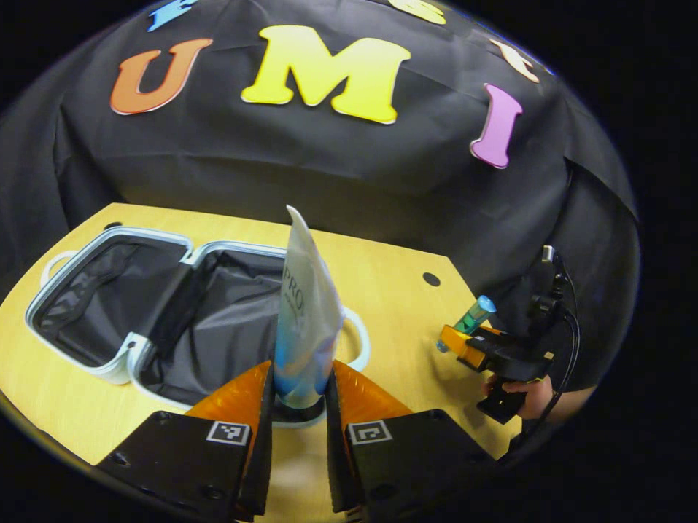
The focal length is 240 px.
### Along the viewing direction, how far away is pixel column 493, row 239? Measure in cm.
Somewhere near 63.8 centimetres.

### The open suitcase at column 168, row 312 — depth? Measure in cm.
I'd estimate 22.3 centimetres.

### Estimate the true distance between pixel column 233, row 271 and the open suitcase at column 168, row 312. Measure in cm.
Straight line: 16.3 centimetres.

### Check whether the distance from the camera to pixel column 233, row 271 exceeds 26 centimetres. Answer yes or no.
yes

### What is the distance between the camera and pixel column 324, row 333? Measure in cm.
Somewhere near 8.3 centimetres.

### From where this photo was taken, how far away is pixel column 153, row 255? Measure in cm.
Around 29.4 centimetres.

